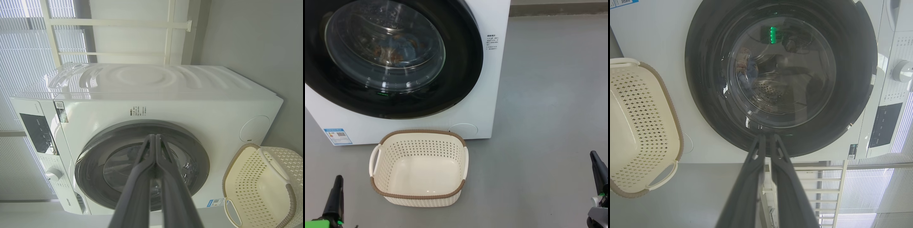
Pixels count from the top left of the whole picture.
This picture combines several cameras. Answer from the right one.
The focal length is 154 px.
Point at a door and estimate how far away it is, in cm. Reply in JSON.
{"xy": [705, 95], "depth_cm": 42.3}
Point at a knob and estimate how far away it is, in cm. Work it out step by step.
Location: (903, 71)
Edges: (899, 81), (908, 61)
Span in pixels = √((908 - 899)² + (81 - 61)²) = 22 px
Actual span ≈ 5.3 cm
Distance from the camera = focal length · actual span / span in pixels = 154 · 5.3 / 22 = 37.1 cm
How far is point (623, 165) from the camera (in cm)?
41.8
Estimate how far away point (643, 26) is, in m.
0.379
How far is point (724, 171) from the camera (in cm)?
112.6
